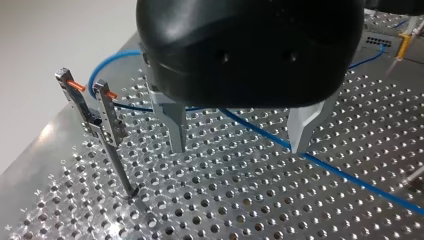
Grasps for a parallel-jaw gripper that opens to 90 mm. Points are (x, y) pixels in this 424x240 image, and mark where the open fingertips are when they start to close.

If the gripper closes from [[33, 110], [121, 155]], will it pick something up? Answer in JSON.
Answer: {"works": false, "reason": "slips"}

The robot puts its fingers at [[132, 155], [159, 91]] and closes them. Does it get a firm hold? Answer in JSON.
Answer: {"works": false, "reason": "misses"}

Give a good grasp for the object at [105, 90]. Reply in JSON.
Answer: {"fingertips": [[73, 140], [111, 80]]}

